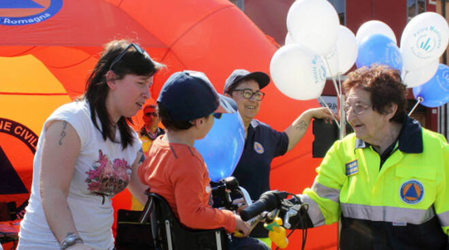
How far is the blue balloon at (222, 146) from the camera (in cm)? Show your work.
Edge pixels: (223, 113), (223, 178)
Real span ≈ 32.4 cm
Span in pixels = 178 - 113 = 65 px
Focal length ≈ 380 px
Depth = focal length · real span / span in pixels = 380 · 32.4 / 65 = 189.4 cm
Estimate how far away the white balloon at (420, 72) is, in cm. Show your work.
Edge pixels: (401, 77), (438, 67)
Real span ≈ 39.9 cm
Span in pixels = √((438 - 401)² + (77 - 67)²) = 38 px
Depth = focal length · real span / span in pixels = 380 · 39.9 / 38 = 399.0 cm
